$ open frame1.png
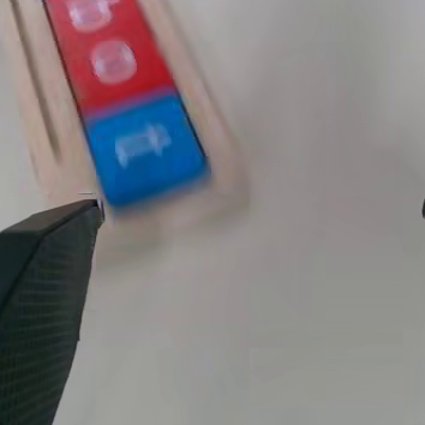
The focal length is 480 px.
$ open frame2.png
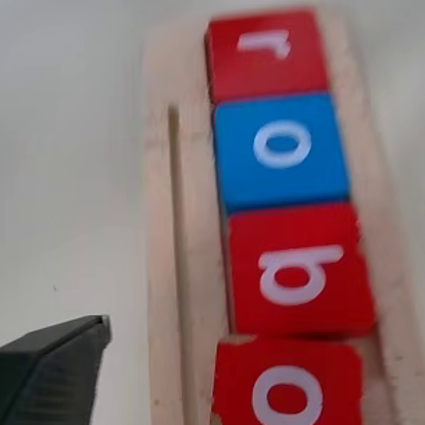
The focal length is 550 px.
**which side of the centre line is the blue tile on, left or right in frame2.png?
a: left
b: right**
b

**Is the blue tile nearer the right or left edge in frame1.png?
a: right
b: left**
b

